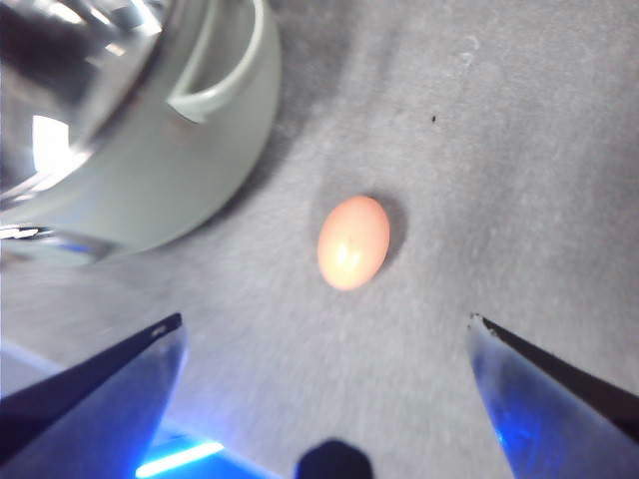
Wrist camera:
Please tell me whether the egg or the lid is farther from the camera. the lid
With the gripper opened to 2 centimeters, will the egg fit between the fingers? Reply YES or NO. NO
